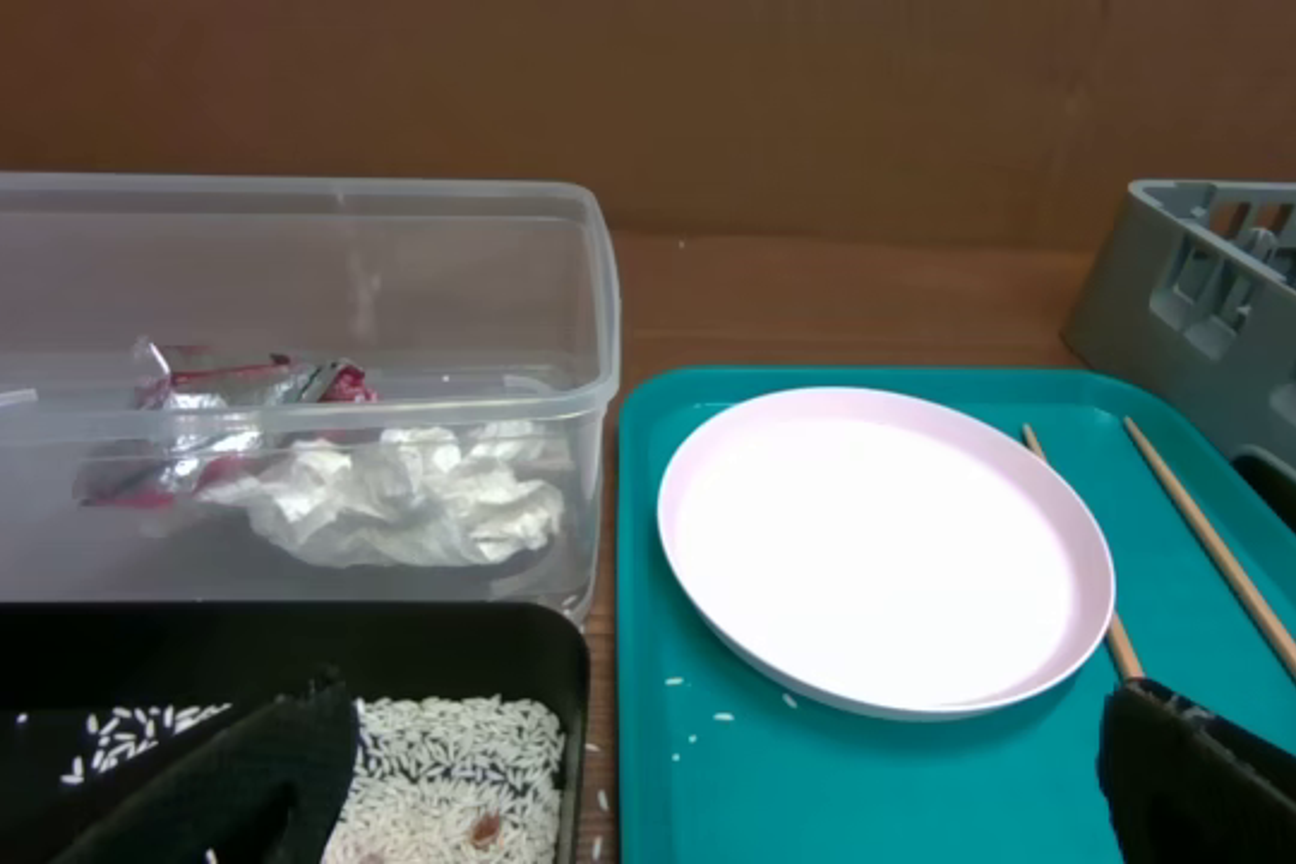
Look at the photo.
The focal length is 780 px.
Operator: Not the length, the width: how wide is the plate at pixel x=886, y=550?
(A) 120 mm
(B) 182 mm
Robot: (B)
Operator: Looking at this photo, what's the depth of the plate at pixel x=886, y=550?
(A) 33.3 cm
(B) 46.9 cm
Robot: (A)
